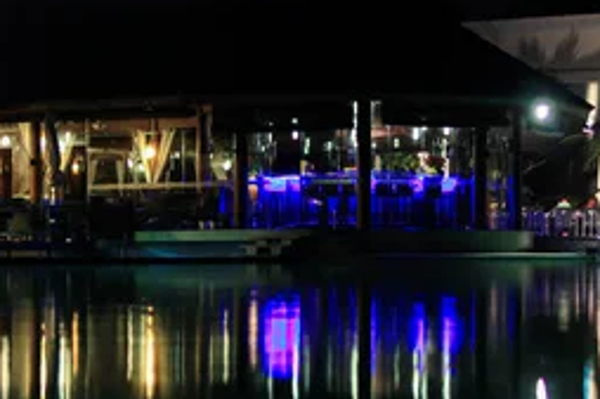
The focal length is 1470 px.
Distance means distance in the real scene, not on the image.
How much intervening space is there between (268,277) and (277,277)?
0.12 meters

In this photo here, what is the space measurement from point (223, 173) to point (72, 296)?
16.4m

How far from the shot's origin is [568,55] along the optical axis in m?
38.2

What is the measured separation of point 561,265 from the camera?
23973 mm

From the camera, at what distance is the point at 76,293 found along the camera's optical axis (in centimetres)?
1388

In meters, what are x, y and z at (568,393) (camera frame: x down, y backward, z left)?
(0.80, -6.04, -1.11)

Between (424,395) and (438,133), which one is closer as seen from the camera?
(424,395)

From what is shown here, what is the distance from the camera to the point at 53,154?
28.9 m

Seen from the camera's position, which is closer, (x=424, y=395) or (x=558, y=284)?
(x=424, y=395)

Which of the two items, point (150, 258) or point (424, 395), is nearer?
point (424, 395)

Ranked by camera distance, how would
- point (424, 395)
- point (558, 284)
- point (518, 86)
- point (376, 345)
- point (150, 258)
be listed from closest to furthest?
point (424, 395)
point (376, 345)
point (558, 284)
point (150, 258)
point (518, 86)

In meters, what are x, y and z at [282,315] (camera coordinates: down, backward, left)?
(0.85, -10.80, 0.13)

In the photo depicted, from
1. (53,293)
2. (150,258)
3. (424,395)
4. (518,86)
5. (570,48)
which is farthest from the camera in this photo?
(570,48)

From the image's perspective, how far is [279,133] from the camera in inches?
1170

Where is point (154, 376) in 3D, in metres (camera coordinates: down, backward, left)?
(0.82, -6.78, 0.67)

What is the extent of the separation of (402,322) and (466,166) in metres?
19.8

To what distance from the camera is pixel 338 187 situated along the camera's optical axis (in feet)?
95.9

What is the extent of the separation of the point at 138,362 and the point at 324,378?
1.22 meters

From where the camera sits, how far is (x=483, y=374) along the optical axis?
679 cm

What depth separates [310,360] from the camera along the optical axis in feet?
24.4

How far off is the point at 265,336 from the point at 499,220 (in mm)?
21497

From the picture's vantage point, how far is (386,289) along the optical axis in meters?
14.8

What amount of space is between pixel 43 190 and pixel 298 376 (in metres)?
24.0
